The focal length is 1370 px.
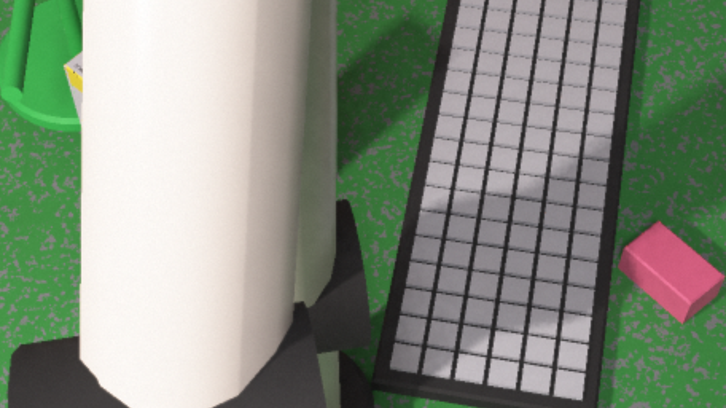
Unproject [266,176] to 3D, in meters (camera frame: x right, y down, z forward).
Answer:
(-0.023, -0.007, 0.320)

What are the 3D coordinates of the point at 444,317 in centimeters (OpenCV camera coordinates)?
(4.9, 6.8, 81.3)

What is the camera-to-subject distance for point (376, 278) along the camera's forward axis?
84.8cm

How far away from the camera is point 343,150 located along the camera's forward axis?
90.3cm

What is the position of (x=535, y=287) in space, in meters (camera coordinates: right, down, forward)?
(0.103, 0.050, 0.824)

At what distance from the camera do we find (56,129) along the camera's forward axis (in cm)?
90.9

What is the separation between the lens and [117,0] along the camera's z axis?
30.6 centimetres

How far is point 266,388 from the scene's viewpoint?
330 millimetres

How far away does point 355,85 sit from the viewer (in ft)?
3.062

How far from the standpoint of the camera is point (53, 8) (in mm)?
955

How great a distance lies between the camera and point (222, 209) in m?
0.315

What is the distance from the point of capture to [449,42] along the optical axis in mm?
936
